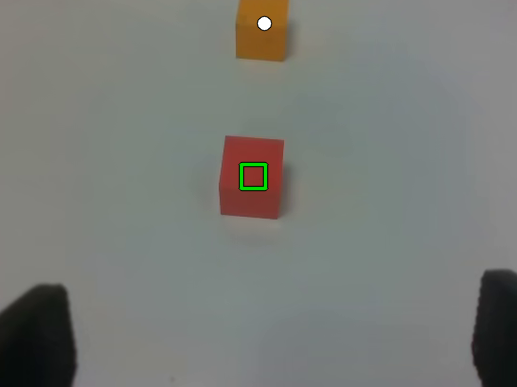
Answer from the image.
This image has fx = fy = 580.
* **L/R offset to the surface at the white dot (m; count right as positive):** +0.02
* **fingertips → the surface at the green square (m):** 0.25
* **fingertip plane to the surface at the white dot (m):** 0.36
